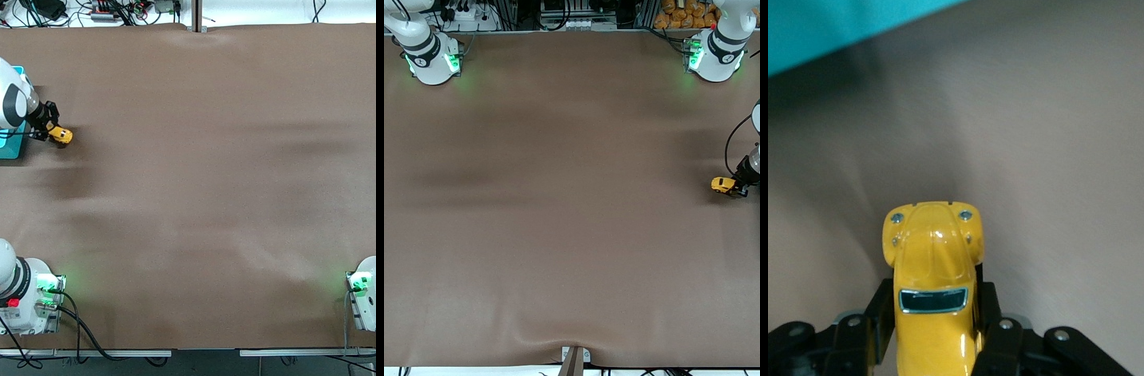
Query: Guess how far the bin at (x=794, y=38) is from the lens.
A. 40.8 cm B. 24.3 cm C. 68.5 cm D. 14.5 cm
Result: D
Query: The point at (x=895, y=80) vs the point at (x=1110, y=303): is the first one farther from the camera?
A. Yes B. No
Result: B
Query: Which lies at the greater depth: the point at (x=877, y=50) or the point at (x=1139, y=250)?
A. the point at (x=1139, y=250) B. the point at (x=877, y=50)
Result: A
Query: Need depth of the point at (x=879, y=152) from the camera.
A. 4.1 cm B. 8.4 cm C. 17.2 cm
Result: C
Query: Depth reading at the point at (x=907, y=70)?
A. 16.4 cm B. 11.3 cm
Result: A
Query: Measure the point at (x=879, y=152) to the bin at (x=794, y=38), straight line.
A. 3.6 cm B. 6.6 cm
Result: B
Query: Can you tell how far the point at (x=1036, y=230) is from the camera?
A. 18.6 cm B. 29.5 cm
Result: A
